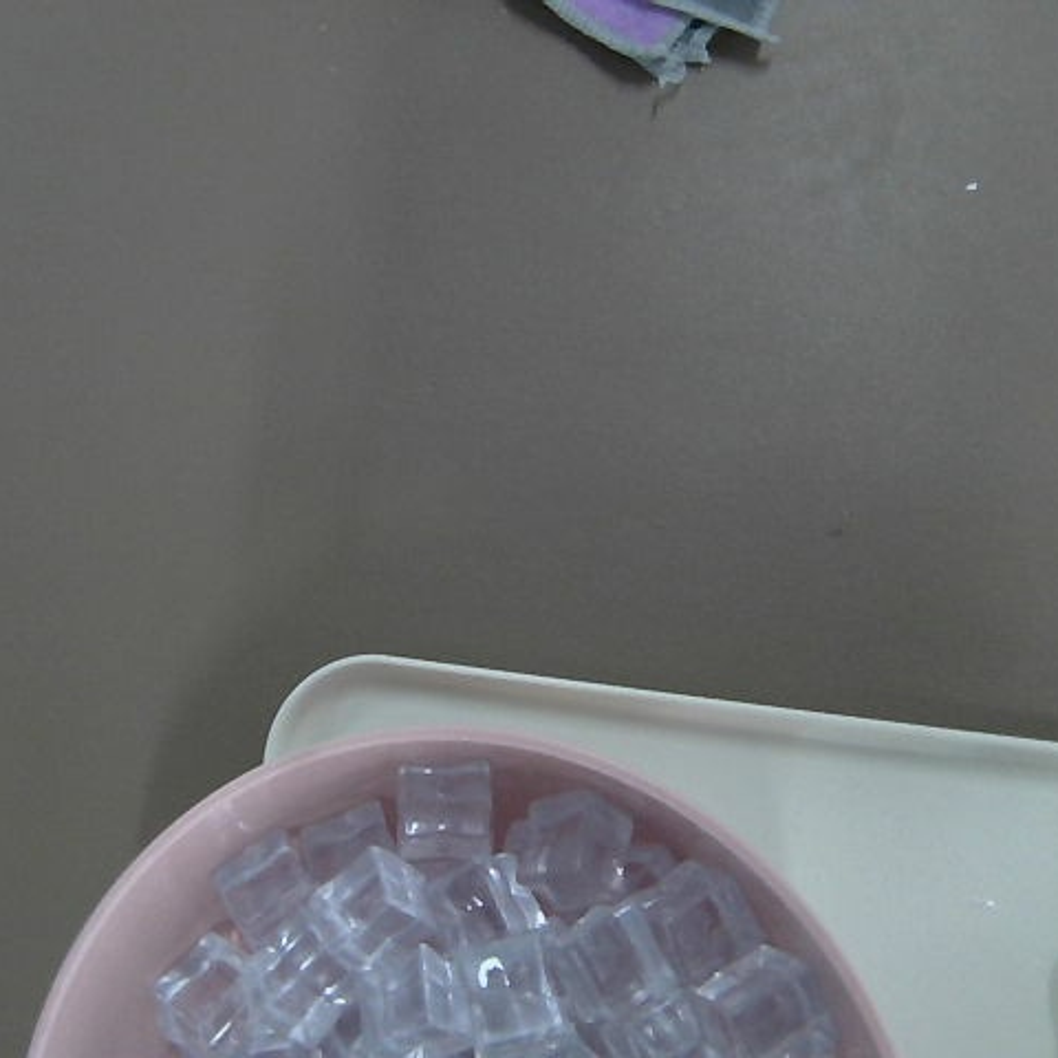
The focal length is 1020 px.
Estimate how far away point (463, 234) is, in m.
0.359
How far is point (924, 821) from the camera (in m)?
0.304
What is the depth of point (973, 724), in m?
0.308
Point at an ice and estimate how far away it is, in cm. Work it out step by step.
Pixel: (265, 882)
Edges: (229, 913), (301, 865)
Apparent span = √((301 − 229)² + (913 − 865)²) = 87 px
Actual span ≈ 2.3 cm
Distance = focal length × actual span / apparent span = 1020 × 2.3 / 87 = 27.0 cm
